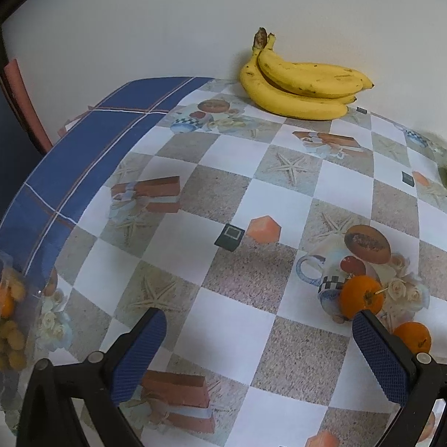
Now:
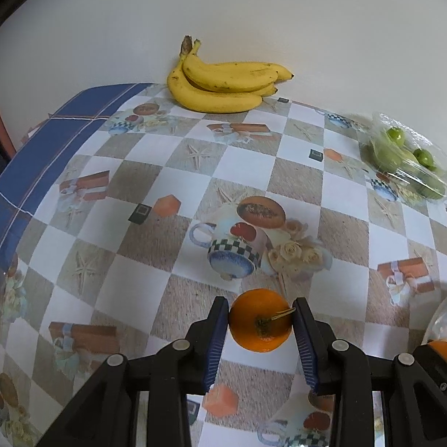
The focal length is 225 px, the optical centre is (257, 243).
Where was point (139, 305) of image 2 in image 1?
[236, 353]
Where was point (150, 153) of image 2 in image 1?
[232, 159]
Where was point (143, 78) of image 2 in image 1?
[200, 72]
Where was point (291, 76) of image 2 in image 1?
[371, 85]
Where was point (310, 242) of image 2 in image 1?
[412, 279]
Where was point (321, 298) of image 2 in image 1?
hidden
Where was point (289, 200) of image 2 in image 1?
[392, 231]
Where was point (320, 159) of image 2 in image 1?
[412, 183]
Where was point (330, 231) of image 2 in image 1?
[428, 267]
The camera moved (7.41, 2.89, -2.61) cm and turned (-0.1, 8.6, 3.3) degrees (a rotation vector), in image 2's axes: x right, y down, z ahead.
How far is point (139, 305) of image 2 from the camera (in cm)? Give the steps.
Same point in image 1: (236, 353)
Lens distortion: too large to triangulate
Depth ≈ 18.2 cm
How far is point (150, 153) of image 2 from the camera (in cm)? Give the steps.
Same point in image 1: (232, 159)
Lens distortion: too large to triangulate
Depth ≈ 26.3 cm
